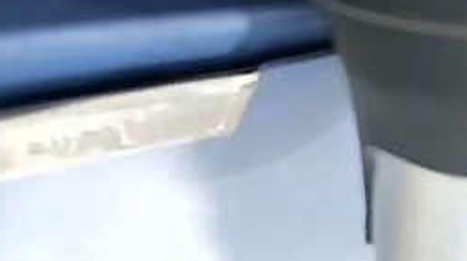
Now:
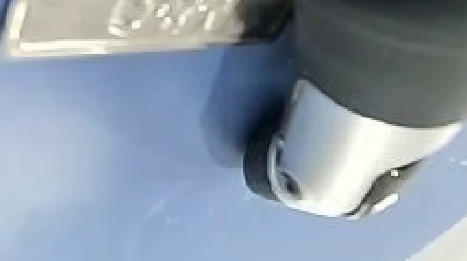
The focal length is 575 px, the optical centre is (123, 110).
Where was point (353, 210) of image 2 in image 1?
on the gripper
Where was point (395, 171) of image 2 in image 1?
on the gripper
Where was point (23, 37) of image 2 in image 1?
moved
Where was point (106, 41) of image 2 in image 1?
moved
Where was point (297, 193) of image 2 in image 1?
on the gripper
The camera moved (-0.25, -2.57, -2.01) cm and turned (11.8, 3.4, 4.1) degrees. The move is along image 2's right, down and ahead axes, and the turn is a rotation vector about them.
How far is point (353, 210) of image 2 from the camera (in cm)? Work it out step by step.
Same point in image 1: it moves with the camera, so can't triangulate
Depth ≈ 9.4 cm
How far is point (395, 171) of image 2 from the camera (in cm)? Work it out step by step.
Same point in image 1: it moves with the camera, so can't triangulate
Depth ≈ 8.6 cm
